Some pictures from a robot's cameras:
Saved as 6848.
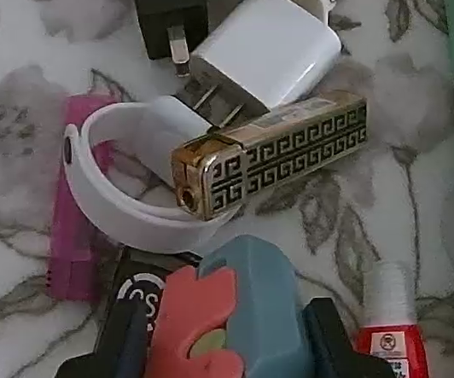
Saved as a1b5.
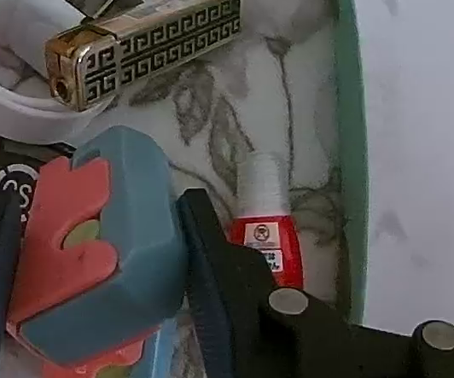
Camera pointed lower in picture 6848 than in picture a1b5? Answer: no
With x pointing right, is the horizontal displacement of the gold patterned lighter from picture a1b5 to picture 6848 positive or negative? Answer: positive
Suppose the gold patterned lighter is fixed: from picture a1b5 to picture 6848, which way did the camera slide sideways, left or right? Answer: left
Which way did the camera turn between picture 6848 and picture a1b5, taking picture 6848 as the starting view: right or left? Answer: right
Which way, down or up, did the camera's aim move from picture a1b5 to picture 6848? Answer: up
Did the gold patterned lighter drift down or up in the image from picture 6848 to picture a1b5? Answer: up
